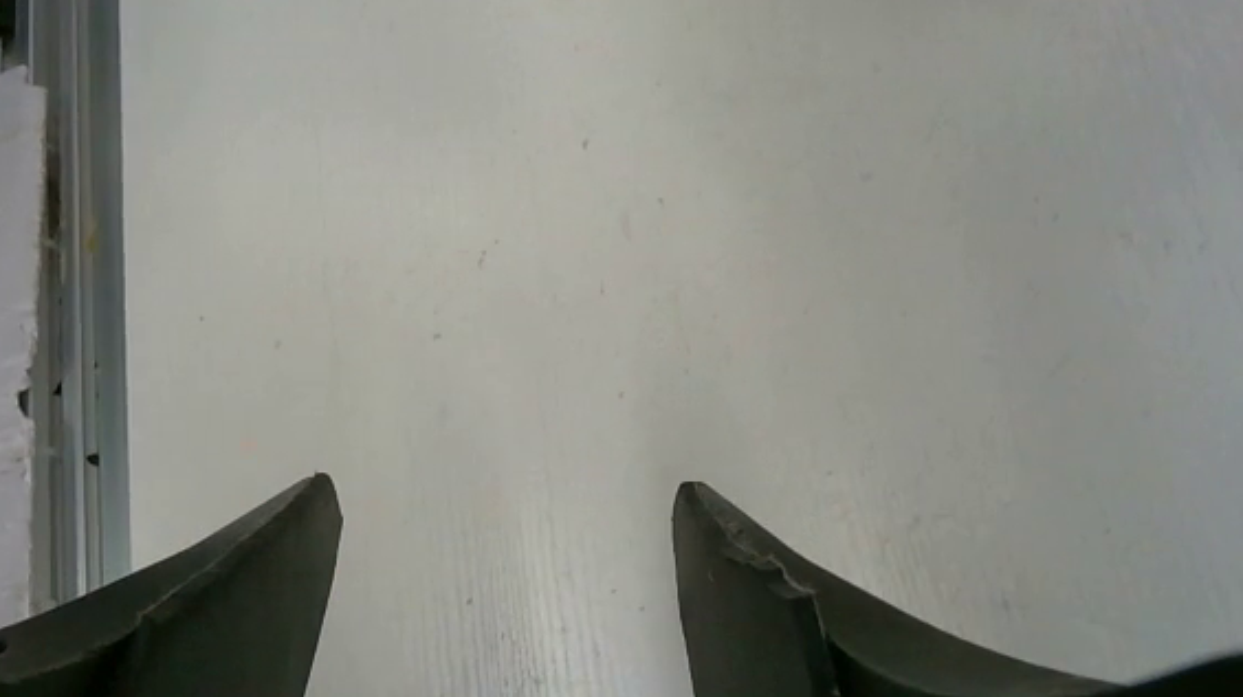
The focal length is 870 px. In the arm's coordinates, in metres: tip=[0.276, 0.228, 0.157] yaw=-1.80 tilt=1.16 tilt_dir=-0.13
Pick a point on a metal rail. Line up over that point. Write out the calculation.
Metal rail: pixel (67, 196)
Where the gripper would land: (616, 567)
Offset right in the picture ≈ -0.246 m
Offset up in the picture ≈ 0.168 m
Picture right, in the arm's axes = (cos(yaw), sin(yaw)) = (cos(-1.80), sin(-1.80)) = (-0.227, -0.974)
Picture up, in the arm's axes = (-sin(yaw), cos(yaw)) = (0.974, -0.227)
Move = offset right × picture right + offset up × picture up = -0.246 × (-0.227, -0.974) + 0.168 × (0.974, -0.227) = (0.219, 0.201) m
New position = tip + move = (0.276, 0.228) + (0.219, 0.201) = (0.495, 0.429) m
Distance to move = √(0.219² + 0.201²) = 0.297 m
Lined up before the move (within 0.02 m)? 0.297 ≥ 0.02, so no
